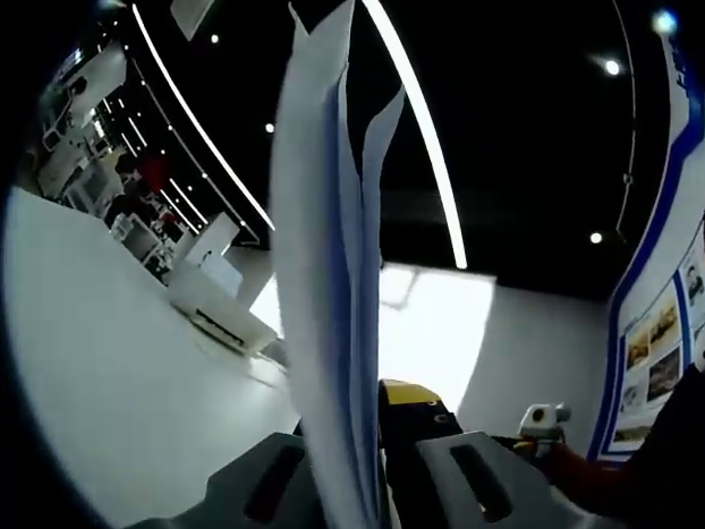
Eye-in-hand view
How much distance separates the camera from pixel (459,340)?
Measured from the camera, pixel (459,340) is 2.35m away.
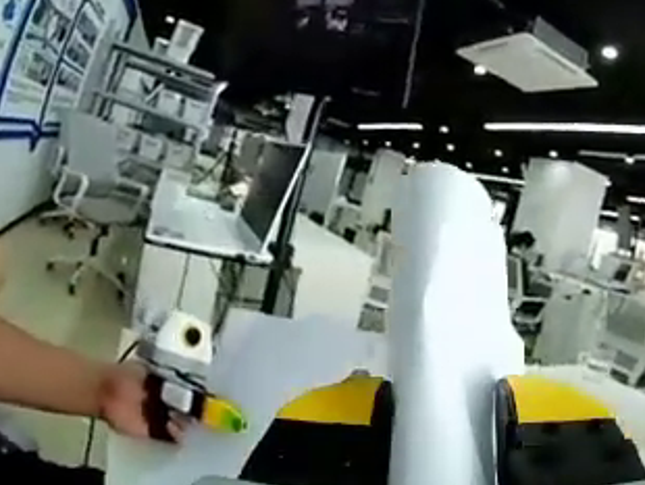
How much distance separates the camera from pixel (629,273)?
Measured from the camera, pixel (629,273) is 2.90m away.
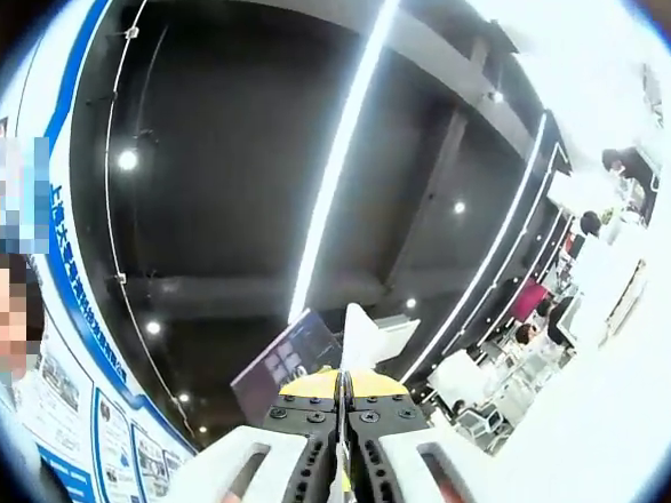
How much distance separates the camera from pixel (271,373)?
Measured from the camera, pixel (271,373) is 0.87m away.
